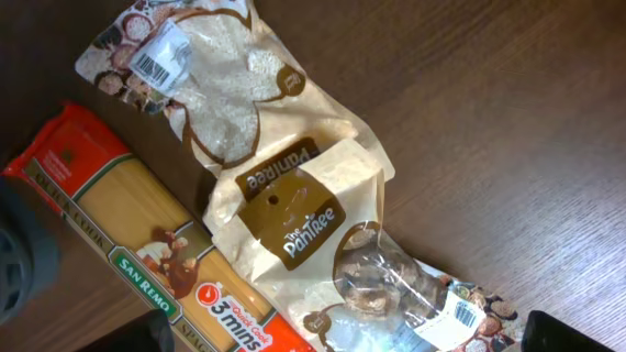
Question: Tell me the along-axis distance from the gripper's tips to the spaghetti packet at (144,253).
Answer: 17.4cm in the pointing direction.

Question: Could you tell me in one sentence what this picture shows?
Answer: A red San Remo pasta packet and cream-and-brown The Pantree bags with clear windows lie on a dark wooden surface, with dark gripper parts at the edges of the view.

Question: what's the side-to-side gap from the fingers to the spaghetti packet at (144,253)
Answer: My estimate is 16.9cm left.

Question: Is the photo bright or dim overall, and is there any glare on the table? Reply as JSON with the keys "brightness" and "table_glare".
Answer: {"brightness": "somewhat dim", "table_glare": true}

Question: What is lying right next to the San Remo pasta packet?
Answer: The Pantree bags

